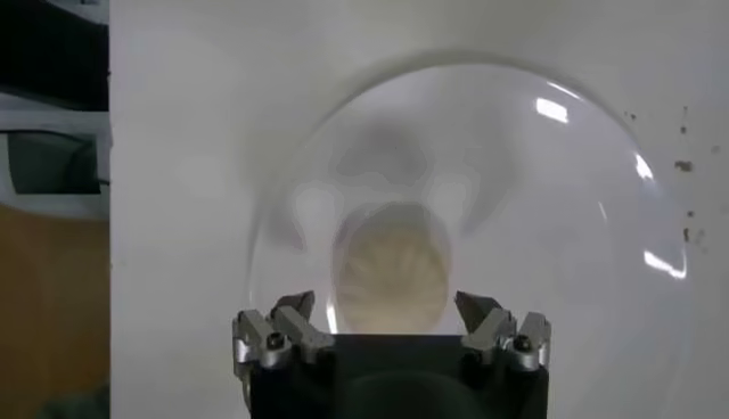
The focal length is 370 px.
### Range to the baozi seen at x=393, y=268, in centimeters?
The depth is 27.1 centimeters.

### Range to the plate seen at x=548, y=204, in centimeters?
The depth is 28.0 centimeters.

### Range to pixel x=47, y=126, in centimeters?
The depth is 73.4 centimeters.

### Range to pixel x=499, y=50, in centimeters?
The depth is 28.1 centimeters.

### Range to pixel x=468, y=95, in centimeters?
The depth is 25.5 centimeters.

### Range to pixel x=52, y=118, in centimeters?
The depth is 73.2 centimeters.

